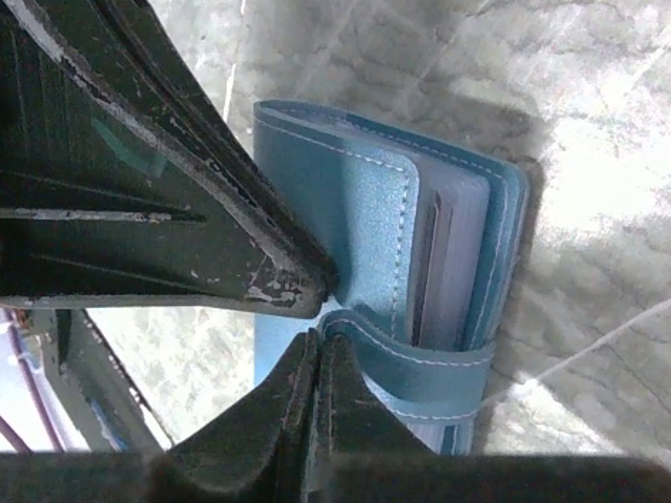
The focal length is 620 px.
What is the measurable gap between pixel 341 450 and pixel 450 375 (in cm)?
6.8

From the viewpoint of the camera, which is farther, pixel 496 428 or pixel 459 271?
pixel 496 428

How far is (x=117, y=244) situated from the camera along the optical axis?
0.475 feet

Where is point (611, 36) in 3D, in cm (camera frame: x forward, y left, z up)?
(11.5, -5.2, 4.0)

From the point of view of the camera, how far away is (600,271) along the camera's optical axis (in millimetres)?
128

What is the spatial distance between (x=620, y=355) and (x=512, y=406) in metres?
0.034

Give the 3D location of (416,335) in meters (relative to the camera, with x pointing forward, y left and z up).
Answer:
(0.141, -0.019, -0.019)

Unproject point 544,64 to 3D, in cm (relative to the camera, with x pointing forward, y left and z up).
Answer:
(12.7, -4.3, 3.8)

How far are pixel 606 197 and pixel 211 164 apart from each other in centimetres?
8.1

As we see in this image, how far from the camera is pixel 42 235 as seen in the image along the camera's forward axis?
5.70 inches

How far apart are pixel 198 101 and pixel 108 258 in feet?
0.141

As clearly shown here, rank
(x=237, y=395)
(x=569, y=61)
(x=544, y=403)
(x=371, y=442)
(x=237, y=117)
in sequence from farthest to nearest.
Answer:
(x=237, y=395) > (x=237, y=117) > (x=544, y=403) > (x=569, y=61) > (x=371, y=442)

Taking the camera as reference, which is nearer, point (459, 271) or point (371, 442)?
point (371, 442)

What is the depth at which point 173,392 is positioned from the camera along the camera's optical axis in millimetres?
321

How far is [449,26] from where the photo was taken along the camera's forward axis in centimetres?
14.2

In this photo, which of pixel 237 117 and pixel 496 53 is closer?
pixel 496 53

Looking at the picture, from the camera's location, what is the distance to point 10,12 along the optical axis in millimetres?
111

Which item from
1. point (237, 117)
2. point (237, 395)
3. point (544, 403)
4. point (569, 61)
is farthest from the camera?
point (237, 395)

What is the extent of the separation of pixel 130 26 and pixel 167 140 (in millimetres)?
26

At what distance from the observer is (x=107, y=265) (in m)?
0.148

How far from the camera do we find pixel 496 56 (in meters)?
0.135

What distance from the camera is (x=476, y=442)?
0.166 metres
